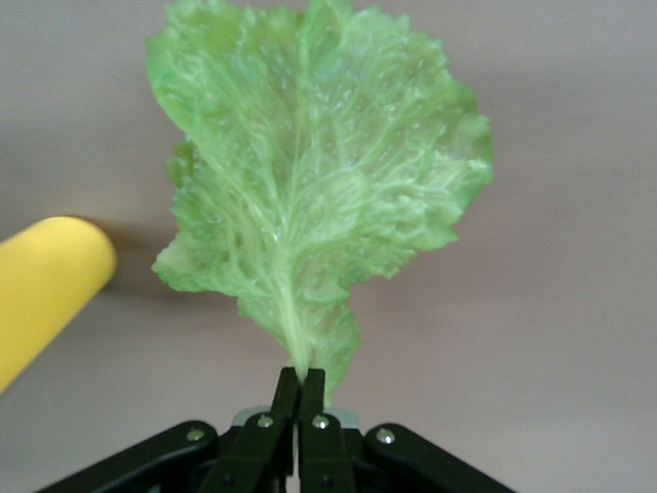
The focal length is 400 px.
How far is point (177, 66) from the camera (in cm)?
12.5
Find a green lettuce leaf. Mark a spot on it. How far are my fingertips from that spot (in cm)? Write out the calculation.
Where the fingertips would meet: pixel (304, 392), depth ≈ 16.4 cm
Green lettuce leaf: pixel (334, 158), depth ≈ 13.7 cm
Forward = object depth − fingertip depth = 13.7 − 16.4 = -2.7 cm
Right of the fingertips ≈ 1.2 cm
Down from the fingertips ≈ -9.1 cm
Distance = √(forward² + right² + down²) = √((-2.7)² + 1.2² + (-9.1)²) = 9.6 cm
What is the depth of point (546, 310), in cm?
26.0
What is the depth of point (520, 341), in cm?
27.0
